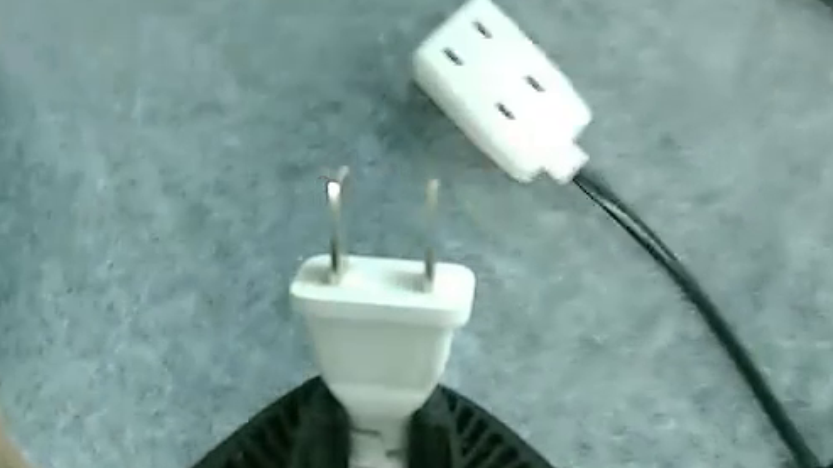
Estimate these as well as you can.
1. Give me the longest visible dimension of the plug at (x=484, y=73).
The object referred to as the plug at (x=484, y=73) is roughly 0.058 metres long.
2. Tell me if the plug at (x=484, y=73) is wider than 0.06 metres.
No
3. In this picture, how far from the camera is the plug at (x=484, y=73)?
The plug at (x=484, y=73) has a depth from the camera of 0.218 metres.
